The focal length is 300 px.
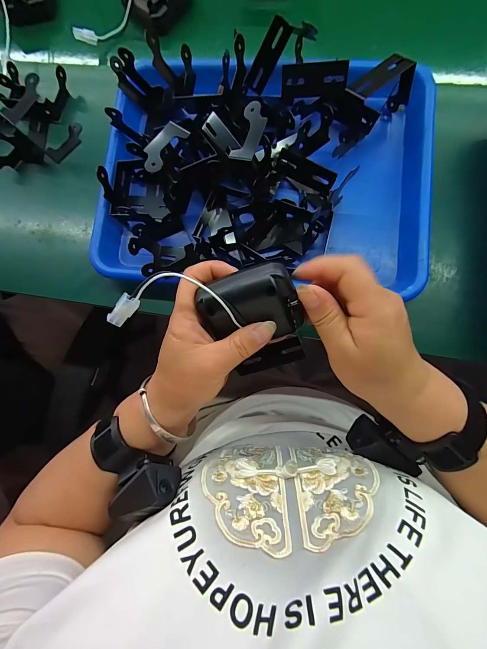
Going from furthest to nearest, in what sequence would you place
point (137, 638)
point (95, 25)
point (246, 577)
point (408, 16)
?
point (408, 16)
point (95, 25)
point (246, 577)
point (137, 638)

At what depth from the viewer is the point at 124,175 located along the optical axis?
325 millimetres

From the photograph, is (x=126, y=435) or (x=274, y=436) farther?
(x=274, y=436)

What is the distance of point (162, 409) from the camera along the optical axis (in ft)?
0.755

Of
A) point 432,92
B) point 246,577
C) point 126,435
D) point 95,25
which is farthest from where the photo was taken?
point 95,25

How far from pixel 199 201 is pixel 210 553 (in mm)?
308

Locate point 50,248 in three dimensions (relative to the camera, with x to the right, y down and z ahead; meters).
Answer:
(-0.221, -0.088, 0.342)

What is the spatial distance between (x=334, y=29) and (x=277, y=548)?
0.795 meters

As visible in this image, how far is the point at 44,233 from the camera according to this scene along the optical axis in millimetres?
345

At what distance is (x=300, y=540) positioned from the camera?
0.192 metres

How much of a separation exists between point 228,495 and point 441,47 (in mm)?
738

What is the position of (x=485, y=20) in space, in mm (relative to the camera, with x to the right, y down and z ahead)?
(367, -461, 453)

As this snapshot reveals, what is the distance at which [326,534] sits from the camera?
191 mm

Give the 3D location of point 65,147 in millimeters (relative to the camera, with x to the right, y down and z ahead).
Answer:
(-212, -210, 355)

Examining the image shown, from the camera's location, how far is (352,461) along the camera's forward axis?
0.242m

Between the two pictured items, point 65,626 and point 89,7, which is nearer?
point 65,626

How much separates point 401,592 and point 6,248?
1.507 feet

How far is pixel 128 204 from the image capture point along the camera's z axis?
13.14 inches

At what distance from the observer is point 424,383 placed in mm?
208

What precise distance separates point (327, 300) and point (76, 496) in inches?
10.15

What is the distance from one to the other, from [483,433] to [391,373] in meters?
0.090

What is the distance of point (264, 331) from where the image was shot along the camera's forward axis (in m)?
0.216

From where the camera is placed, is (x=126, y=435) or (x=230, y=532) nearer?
(x=230, y=532)
